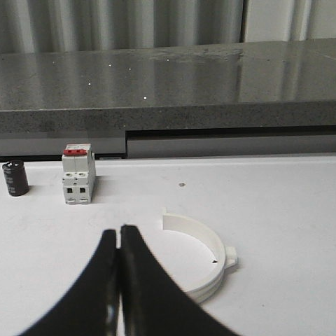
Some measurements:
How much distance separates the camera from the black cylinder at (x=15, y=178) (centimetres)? 49.3 cm
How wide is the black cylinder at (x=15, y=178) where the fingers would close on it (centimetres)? 2.9 cm
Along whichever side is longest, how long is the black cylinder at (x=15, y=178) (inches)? 2.1 in
